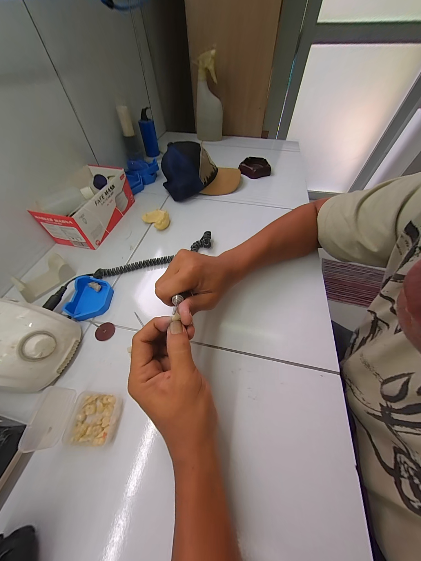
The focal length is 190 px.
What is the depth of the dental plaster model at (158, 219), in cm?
45.9
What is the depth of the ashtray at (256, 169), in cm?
61.2
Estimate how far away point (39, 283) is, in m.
0.34
